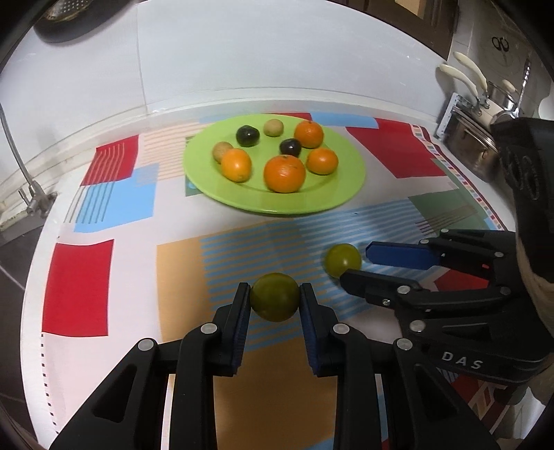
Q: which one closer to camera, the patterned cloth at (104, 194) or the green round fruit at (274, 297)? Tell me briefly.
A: The green round fruit, by the look of it.
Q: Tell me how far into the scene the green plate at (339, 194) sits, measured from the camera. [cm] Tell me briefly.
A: I'd estimate 20.0 centimeters.
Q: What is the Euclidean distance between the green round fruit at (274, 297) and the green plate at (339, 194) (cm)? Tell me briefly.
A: It comes to 13.4 centimeters.
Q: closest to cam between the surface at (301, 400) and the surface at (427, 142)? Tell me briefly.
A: The surface at (301, 400) is closer.
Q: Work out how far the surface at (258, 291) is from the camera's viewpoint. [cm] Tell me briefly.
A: I'd say 11.1 centimeters.
